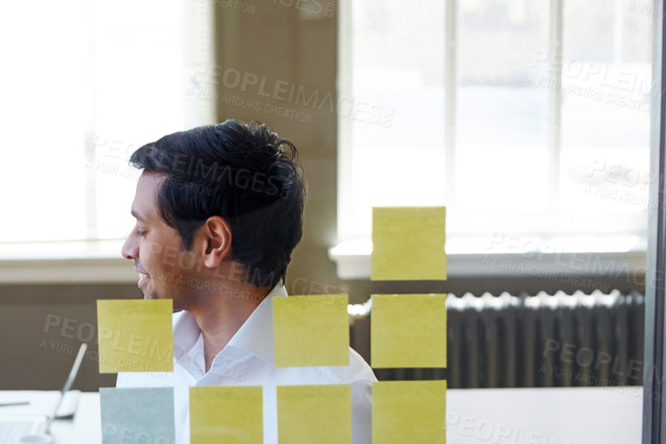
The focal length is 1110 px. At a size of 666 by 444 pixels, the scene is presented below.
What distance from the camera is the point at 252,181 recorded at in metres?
1.44

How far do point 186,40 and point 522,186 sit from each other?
54 centimetres

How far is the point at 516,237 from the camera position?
166 centimetres

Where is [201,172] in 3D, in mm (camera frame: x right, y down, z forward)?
(-172, -65, 1436)

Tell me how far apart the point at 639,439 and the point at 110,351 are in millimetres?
716

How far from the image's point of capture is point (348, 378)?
1.43 metres

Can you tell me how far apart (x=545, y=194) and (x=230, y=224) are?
1.74 feet

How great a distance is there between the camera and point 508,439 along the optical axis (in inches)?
65.2

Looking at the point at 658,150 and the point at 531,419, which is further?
the point at 531,419

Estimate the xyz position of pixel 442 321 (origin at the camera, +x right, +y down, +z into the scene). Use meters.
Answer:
(0.14, 0.13, 1.47)

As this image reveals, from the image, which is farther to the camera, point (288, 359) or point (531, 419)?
point (531, 419)

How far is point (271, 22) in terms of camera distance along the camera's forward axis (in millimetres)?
1569

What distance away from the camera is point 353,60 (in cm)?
161

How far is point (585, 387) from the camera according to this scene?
5.52 feet

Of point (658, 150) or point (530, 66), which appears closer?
point (658, 150)

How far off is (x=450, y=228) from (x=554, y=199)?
22 cm

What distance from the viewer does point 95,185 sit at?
1.57 meters

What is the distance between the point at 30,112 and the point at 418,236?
60 cm

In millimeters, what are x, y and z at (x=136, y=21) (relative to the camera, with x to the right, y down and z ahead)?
(-285, -292, 1579)

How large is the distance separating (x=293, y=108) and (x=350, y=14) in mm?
173

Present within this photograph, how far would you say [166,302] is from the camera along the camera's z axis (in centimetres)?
141
